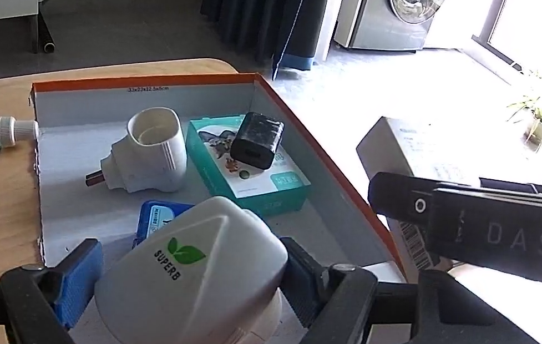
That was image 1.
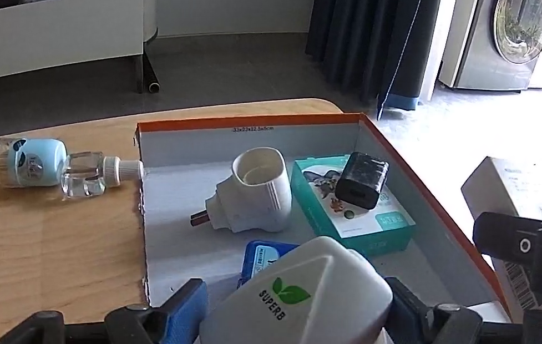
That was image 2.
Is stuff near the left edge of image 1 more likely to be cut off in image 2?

No.

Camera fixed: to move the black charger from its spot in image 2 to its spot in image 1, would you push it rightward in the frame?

No.

